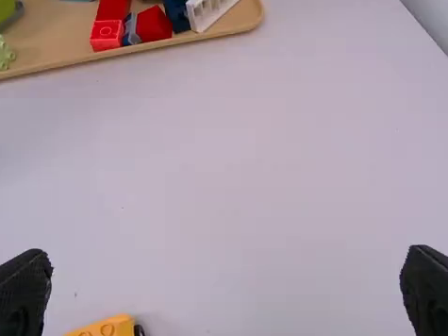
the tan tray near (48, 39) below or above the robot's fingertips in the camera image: above
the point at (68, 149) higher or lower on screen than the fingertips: higher
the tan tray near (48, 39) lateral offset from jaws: 22 cm to the left
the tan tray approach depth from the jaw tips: 38 cm
